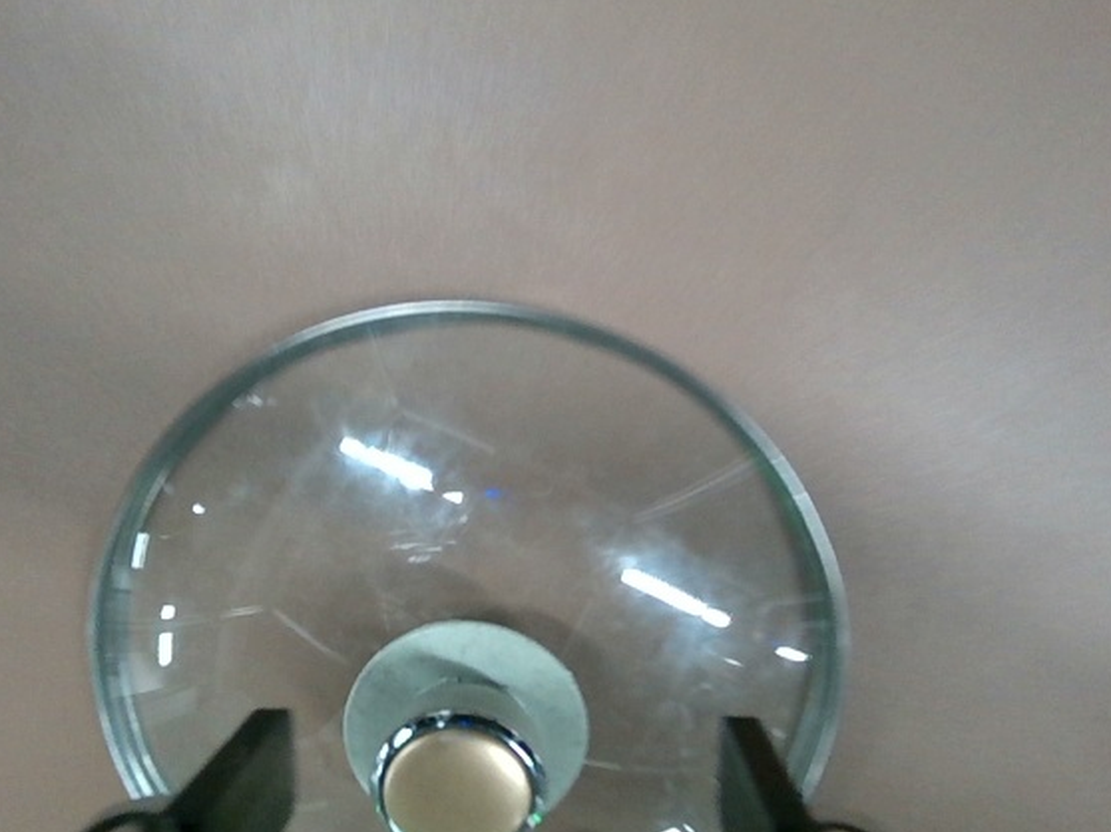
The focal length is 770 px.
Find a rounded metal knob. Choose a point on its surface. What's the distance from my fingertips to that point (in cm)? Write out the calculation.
Where the fingertips would meet: at (507, 762), depth ≈ 16.4 cm
Rounded metal knob: at (458, 783), depth ≈ 18.9 cm
Forward = object depth − fingertip depth = 18.9 − 16.4 = 2.5 cm
Right of the fingertips ≈ -1.4 cm
Down from the fingertips ≈ 1.5 cm
Total distance = √(forward² + right² + down²) = √(2.5² + (-1.4)² + 1.5²) = 3.2 cm
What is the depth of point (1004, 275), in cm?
23.2
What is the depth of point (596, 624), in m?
0.252
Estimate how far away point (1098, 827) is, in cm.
27.8
